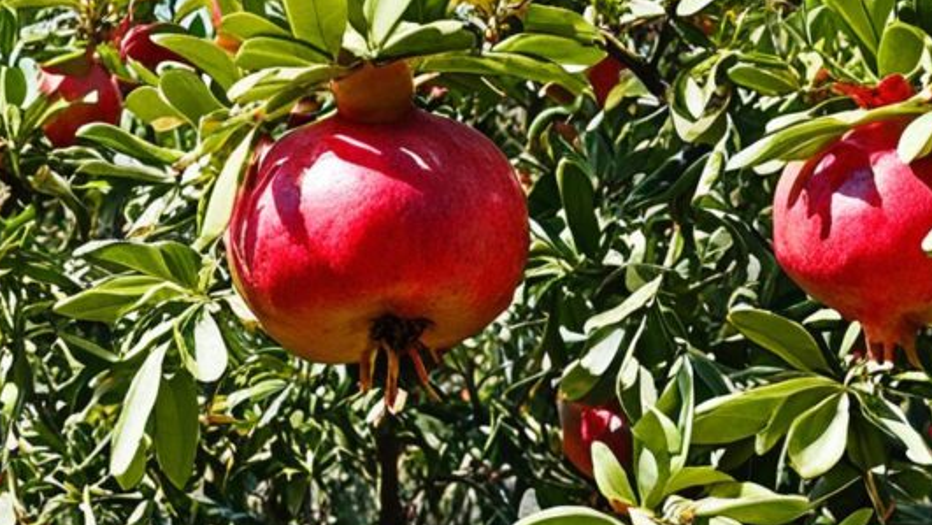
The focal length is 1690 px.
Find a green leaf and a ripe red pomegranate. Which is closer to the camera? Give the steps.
Green leaf: at (137, 413), depth ≈ 58.9 cm
Ripe red pomegranate: at (378, 232), depth ≈ 51.6 cm
Comparison: 51.6 < 58.9
Answer: ripe red pomegranate
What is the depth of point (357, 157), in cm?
52.4
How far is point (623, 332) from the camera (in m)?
0.74
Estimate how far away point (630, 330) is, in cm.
75.5
